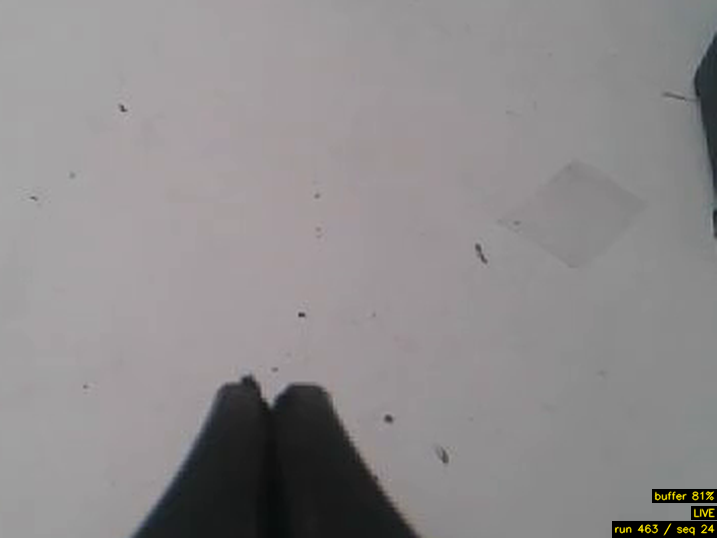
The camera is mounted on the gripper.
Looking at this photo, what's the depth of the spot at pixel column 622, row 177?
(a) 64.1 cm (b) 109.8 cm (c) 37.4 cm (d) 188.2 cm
c
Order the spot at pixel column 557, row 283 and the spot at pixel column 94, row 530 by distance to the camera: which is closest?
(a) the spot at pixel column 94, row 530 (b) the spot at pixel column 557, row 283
a
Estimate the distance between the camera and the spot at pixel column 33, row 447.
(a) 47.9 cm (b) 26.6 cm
b
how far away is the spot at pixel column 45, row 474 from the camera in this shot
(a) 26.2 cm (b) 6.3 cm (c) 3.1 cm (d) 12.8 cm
a
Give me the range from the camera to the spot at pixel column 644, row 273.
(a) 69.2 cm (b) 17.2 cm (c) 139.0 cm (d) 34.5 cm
d
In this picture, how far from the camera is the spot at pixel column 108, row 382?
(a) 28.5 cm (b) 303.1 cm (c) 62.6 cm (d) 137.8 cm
a
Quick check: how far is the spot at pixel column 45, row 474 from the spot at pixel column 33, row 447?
0.9 cm
